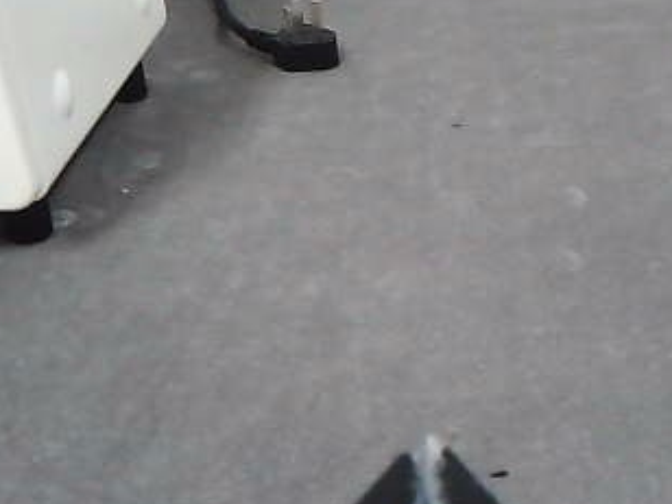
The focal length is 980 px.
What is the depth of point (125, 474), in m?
0.29
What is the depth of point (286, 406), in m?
0.32
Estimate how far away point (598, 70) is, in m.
0.56
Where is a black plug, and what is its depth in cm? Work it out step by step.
Location: (308, 46)
Opposite edges: (276, 34), (334, 34)
Size in pixels = 334 - 276 = 58 px
Real size: about 3.4 cm
Depth = focal length * real size / size in pixels = 980 * 3.4 / 58 = 57.4 cm
